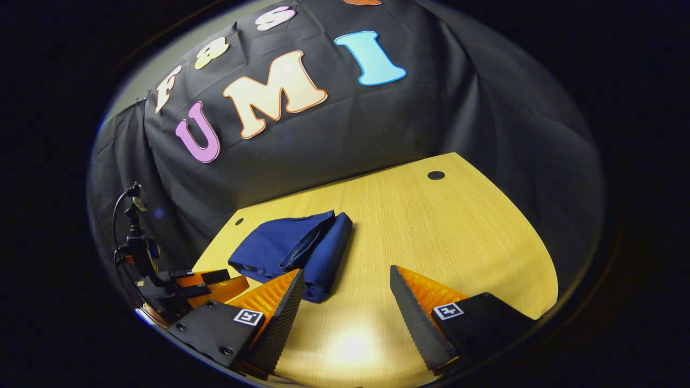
- sensor-to-surface at (412, 318) distance: 0.076 m
- camera-to-surface at (466, 168) distance: 0.454 m
- farther one between the surface at (406, 258) and the surface at (420, 201): the surface at (420, 201)
- the surface at (453, 198) z distance from camera: 0.385 m
- the surface at (416, 125) camera distance: 0.527 m
- the surface at (245, 162) range from camera: 0.654 m
